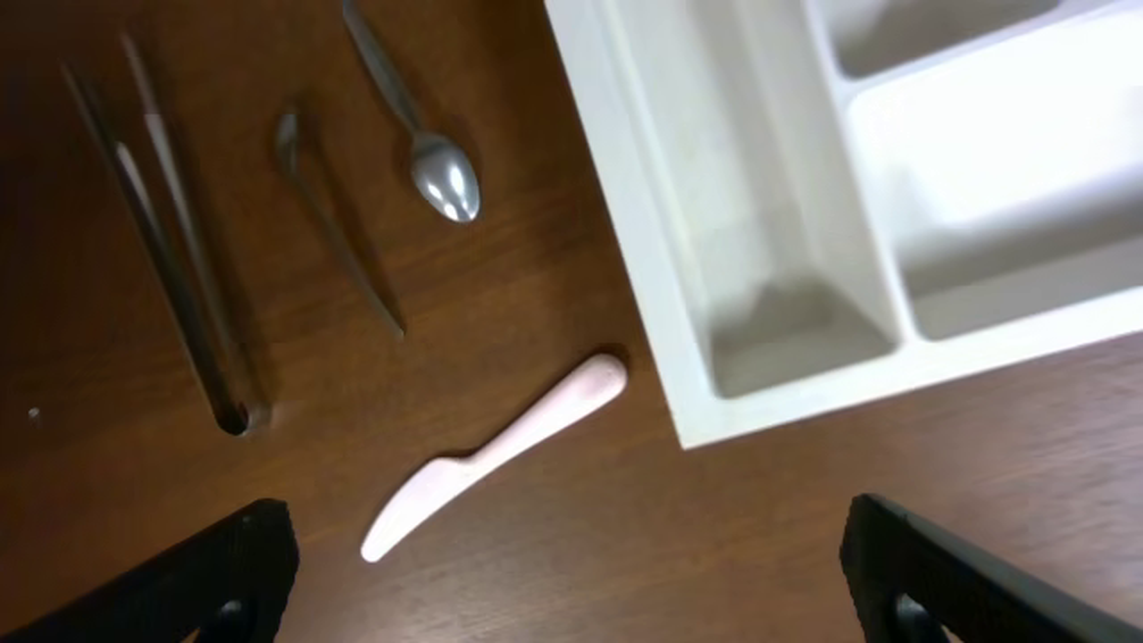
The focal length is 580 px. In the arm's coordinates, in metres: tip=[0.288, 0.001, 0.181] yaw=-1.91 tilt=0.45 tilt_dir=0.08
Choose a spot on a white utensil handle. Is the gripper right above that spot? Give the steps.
White utensil handle: at (593, 384)
Spot straight below the gripper: (647, 374)
Offset right in the picture ≈ -0.025 m
Offset up in the picture ≈ -0.005 m
Picture right, in the arm's axes = (cos(yaw), sin(yaw)) = (cos(-1.91), sin(-1.91)) = (-0.333, -0.943)
Picture up, in the arm's axes = (-sin(yaw), cos(yaw)) = (0.943, -0.333)
Move = offset right × picture right + offset up × picture up = -0.025 × (-0.333, -0.943) + (-0.005) × (0.943, -0.333) = (0.004, 0.025) m
New position = tip + move = (0.288, 0.001) + (0.004, 0.025) = (0.292, 0.026) m
Distance to move = √(0.004² + 0.025²) = 0.025 m
Lined up (within 0.02 m)? 0.025 ≥ 0.02, so no
